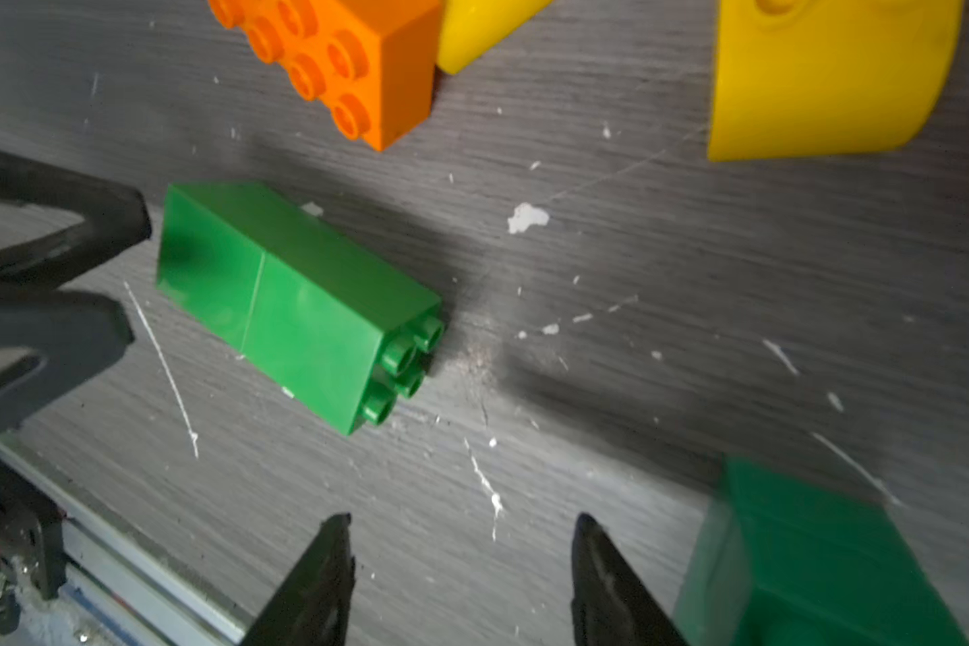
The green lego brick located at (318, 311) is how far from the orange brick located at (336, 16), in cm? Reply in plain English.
distance from the orange brick located at (336, 16) to the green lego brick located at (318, 311) is roughly 6.2 cm
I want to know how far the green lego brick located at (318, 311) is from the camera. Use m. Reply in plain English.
The range from the camera to the green lego brick located at (318, 311) is 0.113 m.
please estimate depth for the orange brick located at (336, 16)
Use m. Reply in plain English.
From the lens, the orange brick located at (336, 16) is about 0.094 m away.
